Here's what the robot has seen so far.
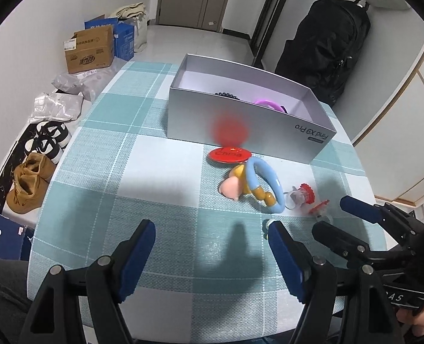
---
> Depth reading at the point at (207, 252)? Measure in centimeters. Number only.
13.6
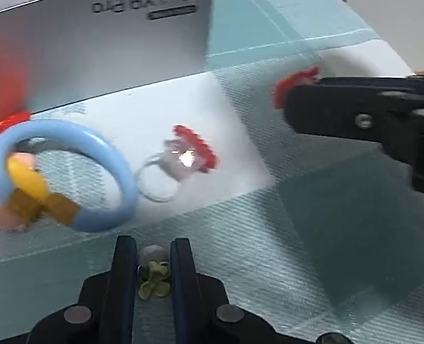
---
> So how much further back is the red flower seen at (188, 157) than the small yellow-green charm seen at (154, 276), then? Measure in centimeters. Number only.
2.6
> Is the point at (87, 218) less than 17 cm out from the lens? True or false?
True.
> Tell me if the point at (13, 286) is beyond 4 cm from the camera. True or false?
True.
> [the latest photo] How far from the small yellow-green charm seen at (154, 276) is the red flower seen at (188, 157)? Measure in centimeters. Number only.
5.2
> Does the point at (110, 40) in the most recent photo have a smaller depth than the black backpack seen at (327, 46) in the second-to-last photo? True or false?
True.
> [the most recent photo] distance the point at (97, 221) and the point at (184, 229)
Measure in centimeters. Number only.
3.7
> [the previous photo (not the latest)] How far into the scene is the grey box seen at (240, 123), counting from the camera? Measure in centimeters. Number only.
17.2
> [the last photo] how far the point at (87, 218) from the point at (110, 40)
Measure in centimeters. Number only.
8.1
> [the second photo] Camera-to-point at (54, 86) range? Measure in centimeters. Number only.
14.7
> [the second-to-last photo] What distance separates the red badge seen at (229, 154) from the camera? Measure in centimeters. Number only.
17.5
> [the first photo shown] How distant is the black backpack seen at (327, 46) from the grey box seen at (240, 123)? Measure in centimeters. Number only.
43.1
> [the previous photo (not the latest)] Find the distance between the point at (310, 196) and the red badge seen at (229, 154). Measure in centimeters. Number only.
9.4
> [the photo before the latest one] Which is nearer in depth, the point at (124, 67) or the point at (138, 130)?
point at (138, 130)
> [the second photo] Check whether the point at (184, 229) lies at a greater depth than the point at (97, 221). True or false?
True.
